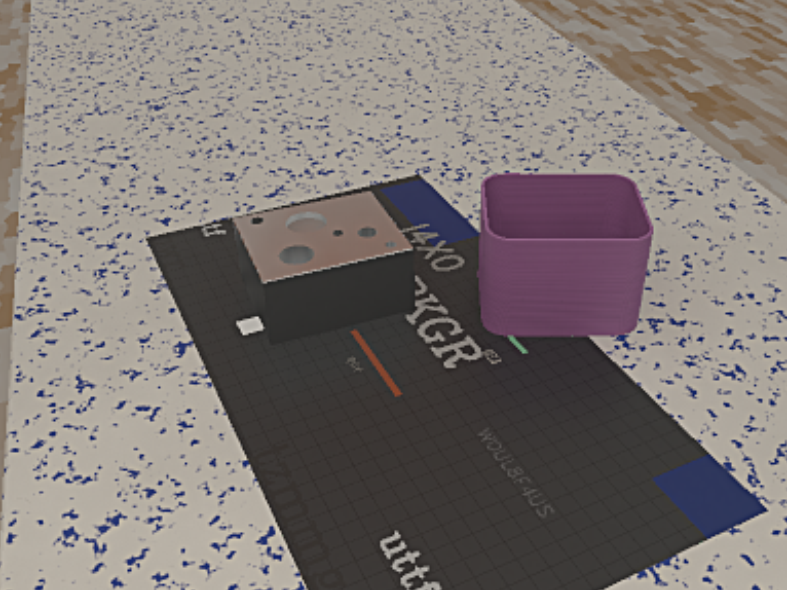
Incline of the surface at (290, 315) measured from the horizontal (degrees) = 90
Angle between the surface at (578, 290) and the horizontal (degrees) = 90
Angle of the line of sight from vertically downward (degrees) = 55
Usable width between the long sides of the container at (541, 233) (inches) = 3.0
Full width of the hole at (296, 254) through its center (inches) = 0.8
